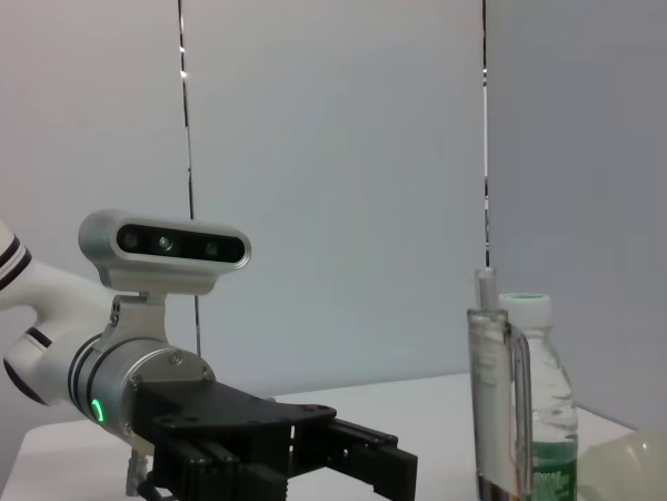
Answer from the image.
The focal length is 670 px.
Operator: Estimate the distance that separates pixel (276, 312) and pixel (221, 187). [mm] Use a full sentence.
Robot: Going straight from pixel (276, 312) to pixel (221, 187) covers 173 mm.
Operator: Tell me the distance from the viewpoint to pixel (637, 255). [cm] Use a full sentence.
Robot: In this image, the depth of pixel (637, 255) is roughly 67.8 cm.
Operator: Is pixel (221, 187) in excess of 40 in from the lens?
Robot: No.
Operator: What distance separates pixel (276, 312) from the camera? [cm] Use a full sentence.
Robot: From where the picture was taken, pixel (276, 312) is about 86.6 cm away.
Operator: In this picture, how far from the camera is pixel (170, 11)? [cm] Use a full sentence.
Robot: Looking through the camera, pixel (170, 11) is about 80.0 cm away.
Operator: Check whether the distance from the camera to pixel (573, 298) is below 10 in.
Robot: No.
